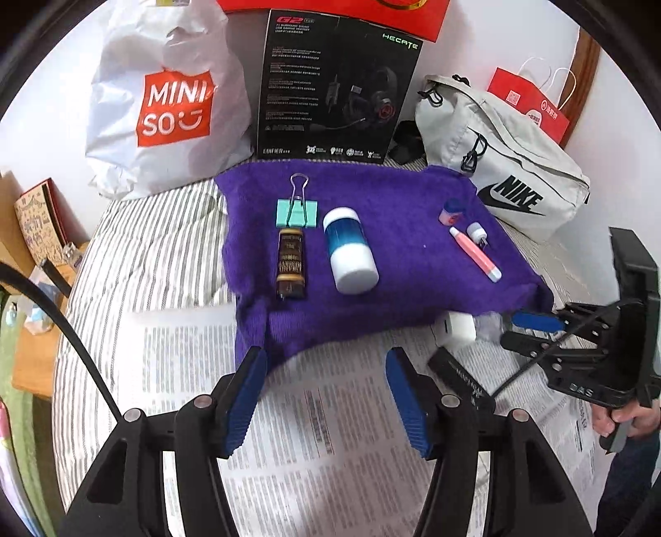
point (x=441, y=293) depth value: 23.6 cm
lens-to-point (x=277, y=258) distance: 23.1 cm
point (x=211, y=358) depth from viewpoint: 17.1 cm
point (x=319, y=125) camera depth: 31.2 cm
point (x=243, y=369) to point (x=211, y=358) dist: 9.6 cm
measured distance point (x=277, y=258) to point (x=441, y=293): 16.4 cm
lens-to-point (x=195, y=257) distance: 22.3 cm
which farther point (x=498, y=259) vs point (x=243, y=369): point (x=498, y=259)
